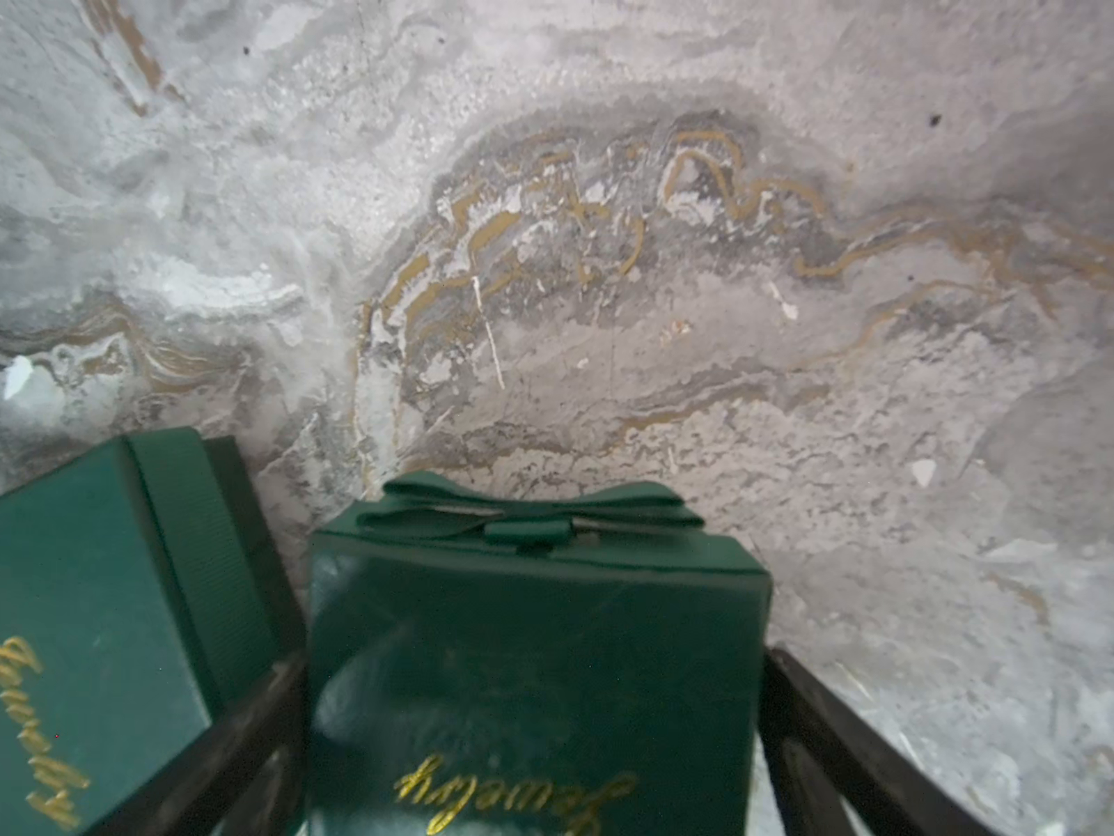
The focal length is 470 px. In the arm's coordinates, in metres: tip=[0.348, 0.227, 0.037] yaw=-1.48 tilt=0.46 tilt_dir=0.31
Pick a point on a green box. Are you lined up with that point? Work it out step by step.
Green box: at (97, 605)
Going straight down, the gripper lands at: (555, 620)
Gap right in the picture ≈ -0.090 m
Gap up in the picture ≈ 0.013 m
Picture right, in the arm's axes = (cos(yaw), sin(yaw)) = (cos(-1.48), sin(-1.48)) = (0.091, -0.996)
Picture up, in the arm's axes = (-sin(yaw), cos(yaw)) = (0.996, 0.091)
Move = gap right × picture right + gap up × picture up = -0.090 × (0.091, -0.996) + 0.013 × (0.996, 0.091) = (0.005, 0.091) m
Goal = tip + move = (0.348, 0.227) + (0.005, 0.091) = (0.353, 0.318) m
Length of the move = √(0.005² + 0.091²) = 0.091 m
Lined up (within 0.02 m)? 0.091 ≥ 0.02, so no
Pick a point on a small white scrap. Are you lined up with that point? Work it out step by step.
Small white scrap: at (18, 373)
Going straight down, the gripper lands at: (555, 620)
Gap right in the picture ≈ -0.154 m
Gap up in the picture ≈ 0.059 m
Picture right, in the arm's axes = (cos(yaw), sin(yaw)) = (cos(-1.48), sin(-1.48)) = (0.091, -0.996)
Picture up, in the arm's axes = (-sin(yaw), cos(yaw)) = (0.996, 0.091)
Move = gap right × picture right + gap up × picture up = -0.154 × (0.091, -0.996) + 0.059 × (0.996, 0.091) = (0.045, 0.159) m
Goal = tip + move = (0.348, 0.227) + (0.045, 0.159) = (0.393, 0.386) m
Length of the move = √(0.045² + 0.159²) = 0.165 m
Lined up (within 0.02 m)? 0.165 ≥ 0.02, so no
